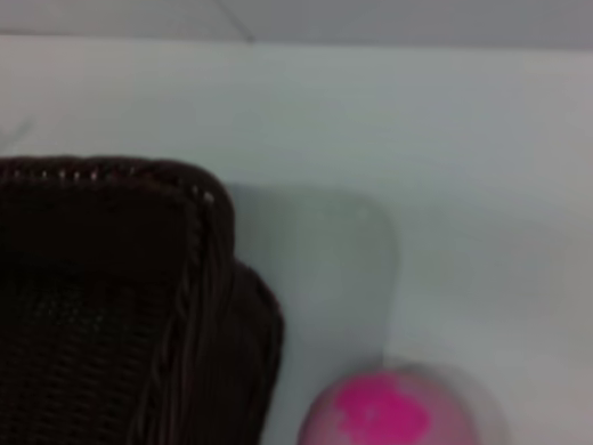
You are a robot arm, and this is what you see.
Q1. Measure how far the surface at (x=59, y=369) and the surface at (x=520, y=220) are from each other.
A1. Approx. 27.1 cm

Q2. Tell me the distance between the camera and the surface at (x=200, y=146).
A2. Approx. 43.7 cm

Q3. Can you estimate how far the surface at (x=271, y=248) is from the surface at (x=200, y=146)?
A3. Approx. 9.5 cm

Q4. How far are the surface at (x=72, y=2) and the surface at (x=551, y=263) from each other?
A4. Approx. 36.1 cm

Q5. Estimate depth: the surface at (x=72, y=2).
A5. Approx. 48.4 cm

Q6. What's the z-distance of the surface at (x=271, y=248) from the camera?
A6. Approx. 38.1 cm

Q7. Estimate the distance between the camera and the surface at (x=59, y=369).
A7. Approx. 40.6 cm

